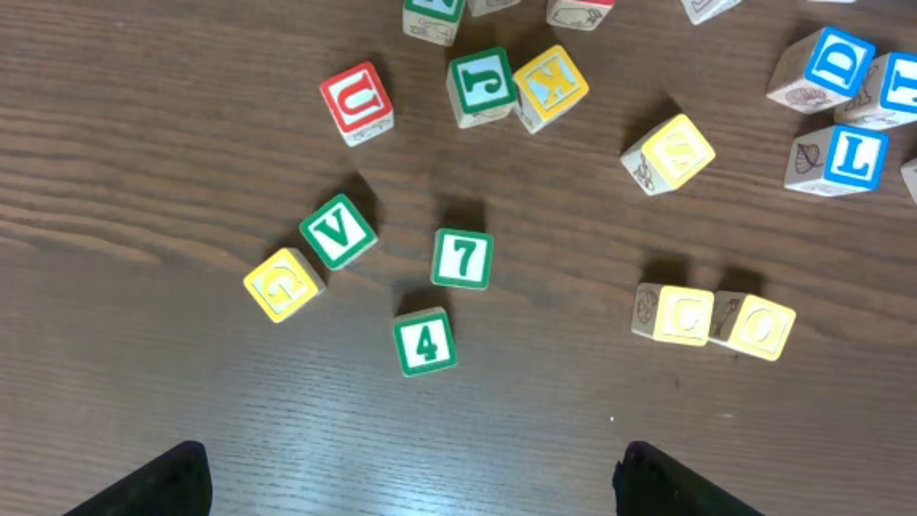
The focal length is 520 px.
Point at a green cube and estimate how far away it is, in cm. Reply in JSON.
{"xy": [336, 230], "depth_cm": 27.5}
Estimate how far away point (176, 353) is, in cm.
30.9
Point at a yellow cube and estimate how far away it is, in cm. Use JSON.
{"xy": [283, 285], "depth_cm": 27.7}
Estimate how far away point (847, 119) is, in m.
0.295
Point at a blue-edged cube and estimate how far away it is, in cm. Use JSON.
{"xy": [837, 157], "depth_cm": 27.4}
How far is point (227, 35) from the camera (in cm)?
29.9
